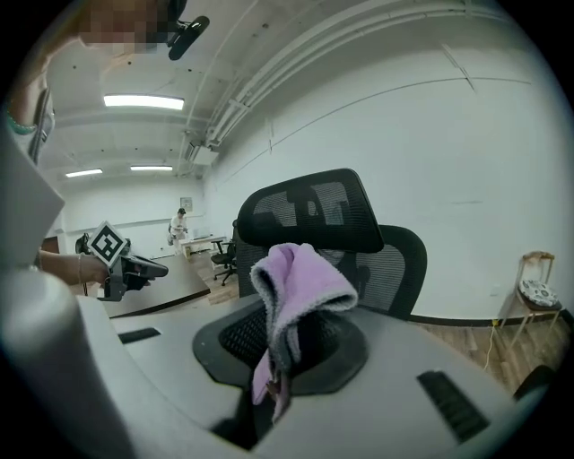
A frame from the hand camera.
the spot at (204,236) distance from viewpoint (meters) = 2.96
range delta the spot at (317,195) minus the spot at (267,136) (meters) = -1.64
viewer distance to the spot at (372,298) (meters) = 0.22
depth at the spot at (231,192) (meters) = 2.89
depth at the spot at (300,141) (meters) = 1.51
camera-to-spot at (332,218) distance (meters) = 0.25
